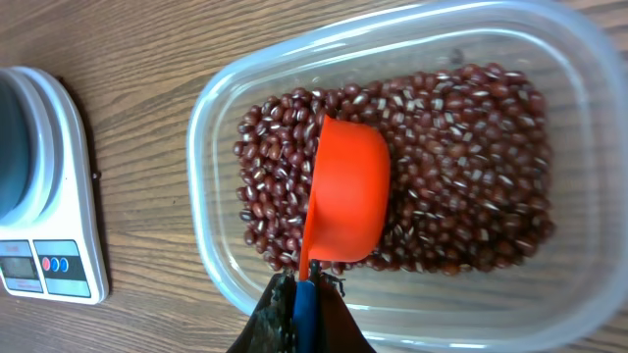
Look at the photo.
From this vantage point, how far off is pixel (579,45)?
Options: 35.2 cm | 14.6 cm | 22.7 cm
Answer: 14.6 cm
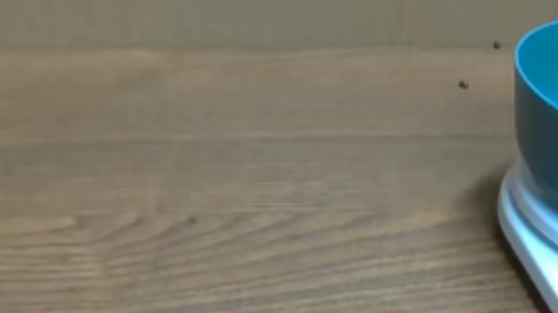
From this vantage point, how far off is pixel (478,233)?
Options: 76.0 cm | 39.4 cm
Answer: 39.4 cm
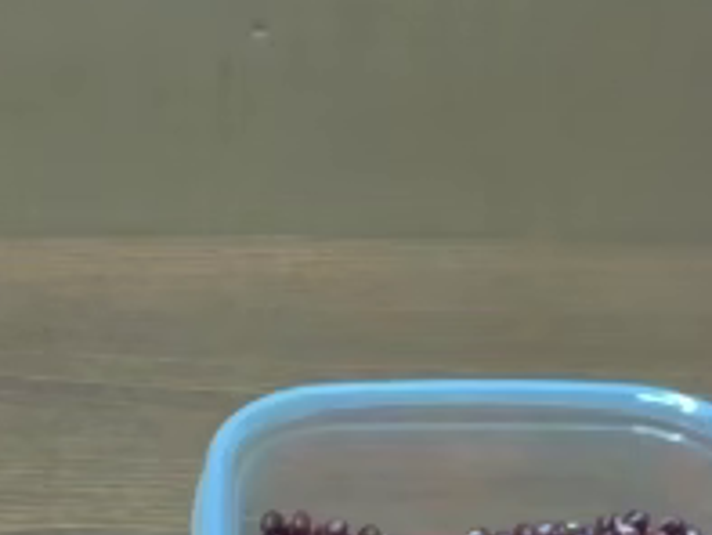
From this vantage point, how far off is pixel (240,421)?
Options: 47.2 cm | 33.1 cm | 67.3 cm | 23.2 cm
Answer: 33.1 cm
